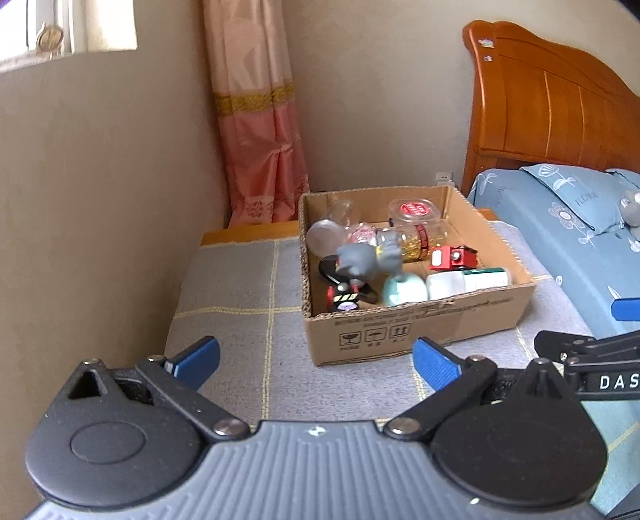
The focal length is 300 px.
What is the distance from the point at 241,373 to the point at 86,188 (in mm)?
273

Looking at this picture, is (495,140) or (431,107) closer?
(495,140)

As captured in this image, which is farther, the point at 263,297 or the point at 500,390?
the point at 263,297

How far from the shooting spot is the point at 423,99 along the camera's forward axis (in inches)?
39.13

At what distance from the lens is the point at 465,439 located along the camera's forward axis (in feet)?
0.166

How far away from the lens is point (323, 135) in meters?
1.078

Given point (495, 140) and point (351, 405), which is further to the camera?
point (495, 140)

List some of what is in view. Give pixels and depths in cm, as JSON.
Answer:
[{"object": "mat", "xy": [248, 288], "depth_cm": 39.6}, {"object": "cardboard box", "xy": [416, 320], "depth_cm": 27.3}]

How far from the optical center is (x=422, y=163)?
117.9cm

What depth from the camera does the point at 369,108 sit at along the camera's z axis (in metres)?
1.018

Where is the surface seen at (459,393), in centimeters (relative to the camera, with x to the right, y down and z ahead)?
(4.0, 3.5, 7.1)

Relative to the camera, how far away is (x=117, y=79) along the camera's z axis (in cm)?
27.7

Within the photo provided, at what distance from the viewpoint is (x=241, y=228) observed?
1.677 feet

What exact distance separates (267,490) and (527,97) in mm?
1360

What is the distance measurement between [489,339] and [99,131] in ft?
1.766

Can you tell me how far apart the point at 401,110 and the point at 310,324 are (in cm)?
107.8

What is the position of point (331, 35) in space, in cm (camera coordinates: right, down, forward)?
(5.3, -83.8, 82.8)

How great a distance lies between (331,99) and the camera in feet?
3.245
